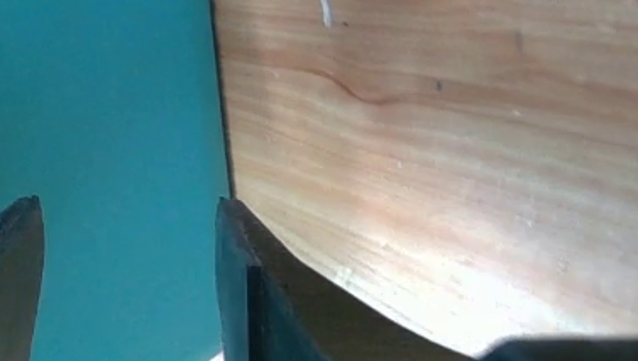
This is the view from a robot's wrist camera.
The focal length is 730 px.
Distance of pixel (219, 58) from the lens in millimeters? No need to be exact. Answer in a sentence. That's 206 mm.
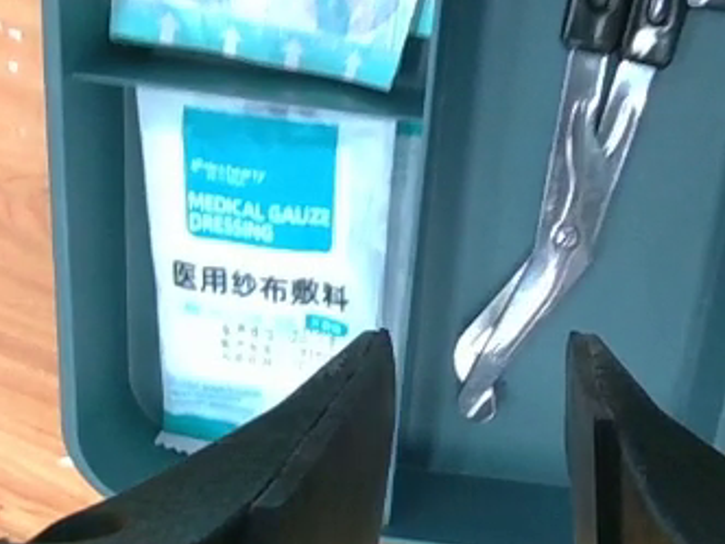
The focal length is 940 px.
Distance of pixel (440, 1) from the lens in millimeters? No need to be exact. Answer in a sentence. That's 191 mm.
